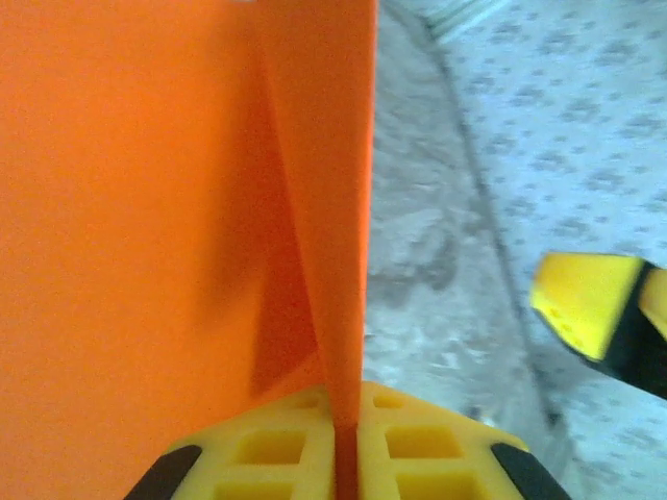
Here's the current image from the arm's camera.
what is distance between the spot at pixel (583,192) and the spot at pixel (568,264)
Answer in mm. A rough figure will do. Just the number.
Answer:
522
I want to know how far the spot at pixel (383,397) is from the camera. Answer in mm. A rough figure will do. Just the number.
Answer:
80
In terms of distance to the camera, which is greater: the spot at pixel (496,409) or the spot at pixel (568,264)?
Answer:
spot at pixel (496,409)
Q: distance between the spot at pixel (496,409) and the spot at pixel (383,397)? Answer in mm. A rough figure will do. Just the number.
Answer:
528
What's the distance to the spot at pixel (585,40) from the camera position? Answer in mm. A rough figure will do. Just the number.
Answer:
613
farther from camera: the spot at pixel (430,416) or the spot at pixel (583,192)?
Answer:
spot at pixel (583,192)
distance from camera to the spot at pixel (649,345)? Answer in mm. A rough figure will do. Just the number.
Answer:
211
